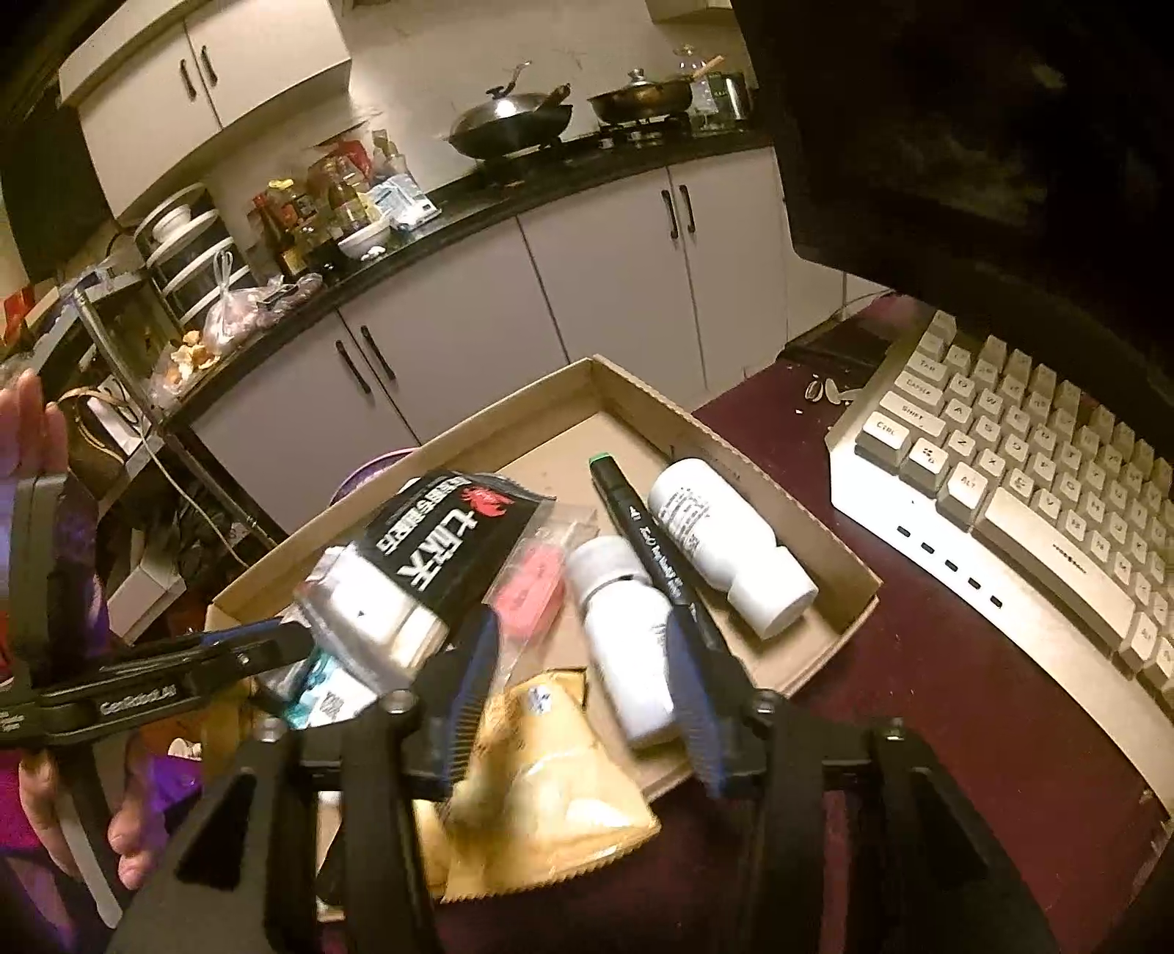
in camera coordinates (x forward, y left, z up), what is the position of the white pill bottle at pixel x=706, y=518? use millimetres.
(174, -49, -8)

